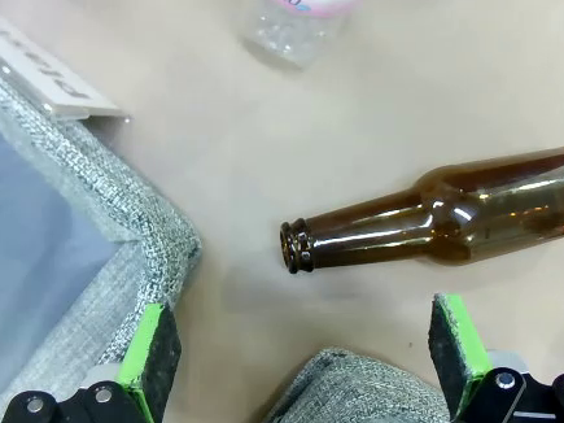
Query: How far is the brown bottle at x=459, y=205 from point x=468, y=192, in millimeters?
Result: 8 mm.
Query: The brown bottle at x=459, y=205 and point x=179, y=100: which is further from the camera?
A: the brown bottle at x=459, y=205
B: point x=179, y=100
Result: B
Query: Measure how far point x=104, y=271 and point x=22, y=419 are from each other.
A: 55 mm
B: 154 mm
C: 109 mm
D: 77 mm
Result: B
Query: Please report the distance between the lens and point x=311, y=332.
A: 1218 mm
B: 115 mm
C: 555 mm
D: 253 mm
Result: D
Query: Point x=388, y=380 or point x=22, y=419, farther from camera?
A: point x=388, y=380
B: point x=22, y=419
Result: A
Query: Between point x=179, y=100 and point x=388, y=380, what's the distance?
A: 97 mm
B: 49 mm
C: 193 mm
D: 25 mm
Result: C
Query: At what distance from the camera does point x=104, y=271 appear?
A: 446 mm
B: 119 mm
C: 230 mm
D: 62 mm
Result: C
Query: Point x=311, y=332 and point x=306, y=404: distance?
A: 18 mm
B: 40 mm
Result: B
